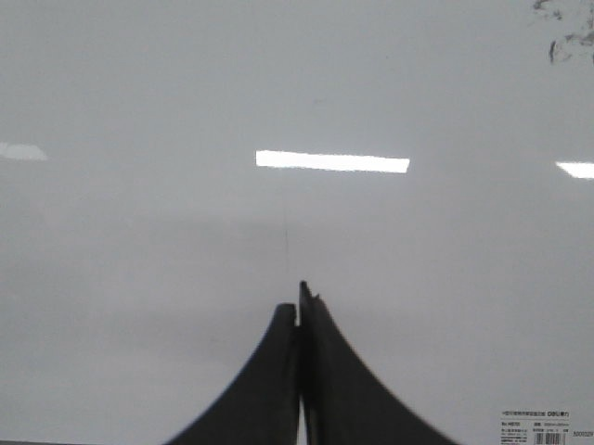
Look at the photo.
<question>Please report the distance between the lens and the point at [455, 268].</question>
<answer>About 0.31 m from the camera.</answer>
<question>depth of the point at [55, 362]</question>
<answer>It's about 0.32 m away.</answer>
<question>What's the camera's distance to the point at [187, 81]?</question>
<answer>Somewhere near 0.31 m.</answer>
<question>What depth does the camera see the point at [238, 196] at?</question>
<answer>Roughly 0.31 m from the viewpoint.</answer>
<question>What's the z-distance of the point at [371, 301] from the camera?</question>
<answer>Its depth is about 0.31 m.</answer>
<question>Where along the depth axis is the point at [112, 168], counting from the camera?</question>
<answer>Roughly 0.31 m.</answer>
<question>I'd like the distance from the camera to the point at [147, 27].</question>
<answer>Somewhere near 0.31 m.</answer>
